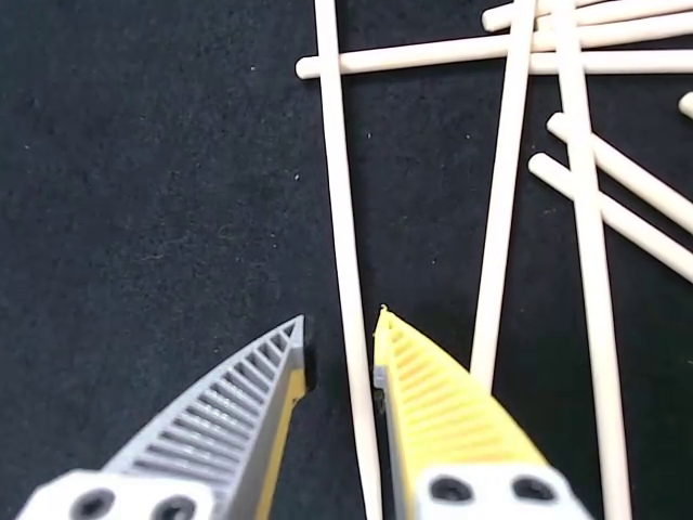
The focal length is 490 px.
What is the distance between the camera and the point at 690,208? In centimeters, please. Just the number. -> 12.6
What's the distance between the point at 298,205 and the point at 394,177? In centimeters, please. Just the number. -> 2.9
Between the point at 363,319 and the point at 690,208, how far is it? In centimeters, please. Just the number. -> 8.9
